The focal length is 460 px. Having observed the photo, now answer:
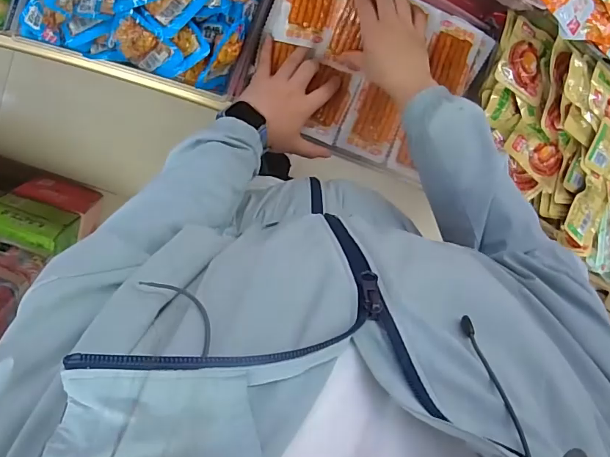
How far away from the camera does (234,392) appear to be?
0.177m

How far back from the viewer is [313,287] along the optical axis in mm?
242

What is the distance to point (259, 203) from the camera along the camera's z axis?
1.577 ft

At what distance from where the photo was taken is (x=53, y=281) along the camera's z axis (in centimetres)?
23.8

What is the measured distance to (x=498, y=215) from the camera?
392 millimetres

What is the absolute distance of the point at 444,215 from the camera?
1.476 ft

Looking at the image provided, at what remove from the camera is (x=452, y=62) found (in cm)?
56.7

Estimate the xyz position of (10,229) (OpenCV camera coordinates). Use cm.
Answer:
(-70.8, 0.1, 93.4)

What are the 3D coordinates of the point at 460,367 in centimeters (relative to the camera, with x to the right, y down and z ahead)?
(8.1, 7.0, 21.5)

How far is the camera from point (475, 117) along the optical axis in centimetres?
45.2

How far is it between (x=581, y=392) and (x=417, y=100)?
1.117 ft

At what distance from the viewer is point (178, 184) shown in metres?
0.388

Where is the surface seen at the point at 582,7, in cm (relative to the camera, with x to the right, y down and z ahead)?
(36.0, -27.5, 44.4)
